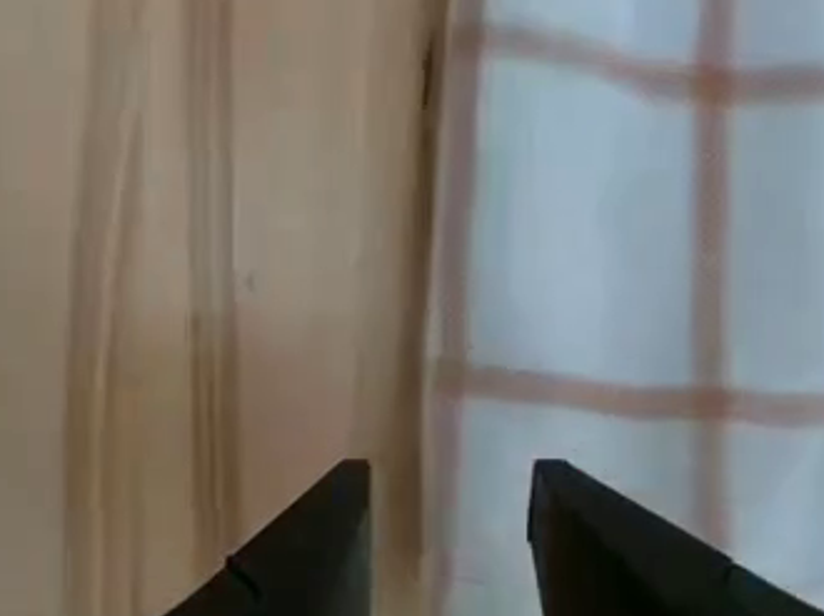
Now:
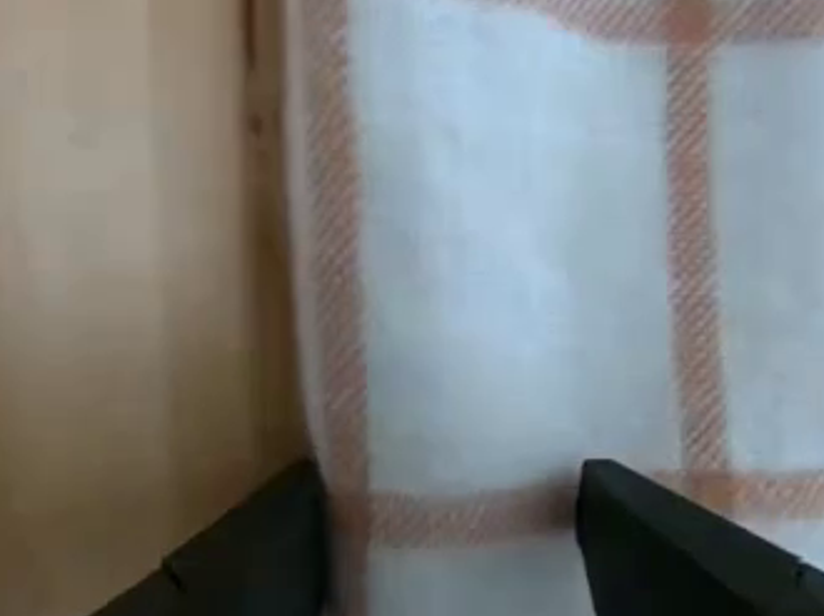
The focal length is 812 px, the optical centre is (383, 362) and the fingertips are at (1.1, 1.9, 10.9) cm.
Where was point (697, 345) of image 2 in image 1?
[708, 300]
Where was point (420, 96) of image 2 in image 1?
[517, 134]
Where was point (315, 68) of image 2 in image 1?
[456, 114]
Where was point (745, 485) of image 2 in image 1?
[737, 398]
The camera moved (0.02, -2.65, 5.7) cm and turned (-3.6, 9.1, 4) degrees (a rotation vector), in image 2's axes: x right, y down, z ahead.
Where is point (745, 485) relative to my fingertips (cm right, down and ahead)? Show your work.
Match in image 1: (737, 398)
Lens distortion: small
Corrected for the turn = (737, 398) rotated by (3.6, -9.1, -4) degrees = (592, 327)
Disparity in y = 327 − 485 = -158 px
Pixels from centre = 327 − 362 = -35 px
Depth = (focal length × move down − pixels from centre × move ahead) / disparity = (812 × (-2.65) − (-35) × 5.7) / (-158) = (-2151.8 − (-199.5)) / (-158) = -1952.3 / (-158) = 12.4 cm
Right of the camera = (x − centre x) × depth / focal length = (745 − 383) × 12.4 / 812 = 5.5 cm
Down from the camera = (y − centre y) × depth / focal length = (485 − 362) × 12.4 / 812 = 1.9 cm
From the fingertips = (right, down, depth) − fingertips = (5.5, 1.9, 12.4) − (1.1, 1.9, 10.9) = (4.4, 0.0, 1.5) cm
Would closing now pinch that exact spot? maybe
